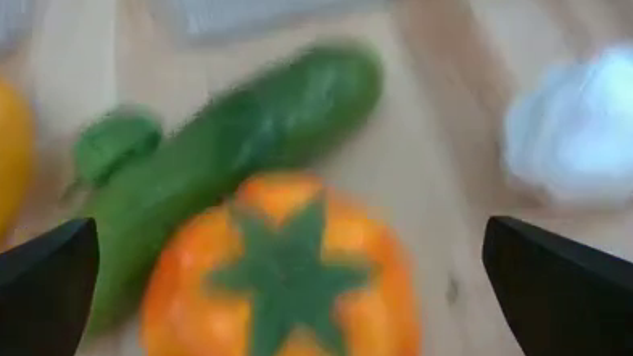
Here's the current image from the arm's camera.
Which one's further back, the spot at (380, 190) or the orange tomato @ (284, 310)? Format: JSON
=> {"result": "spot at (380, 190)"}
Depth of the spot at (166, 12) from the viewer, in cm? Format: JSON
=> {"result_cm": 25.9}
How far does the camera sit from the spot at (57, 260), in cm? Format: JSON
=> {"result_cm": 8.3}
What's the range from the camera to the spot at (279, 226), in cm? Format: JSON
=> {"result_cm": 14.4}
Please estimate how far the spot at (57, 260) lies from the orange tomato @ (284, 310). I need it in cm. Format: JSON
=> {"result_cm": 6.4}
i need the depth for the spot at (145, 197)
I need it in cm. Format: JSON
=> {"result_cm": 17.4}
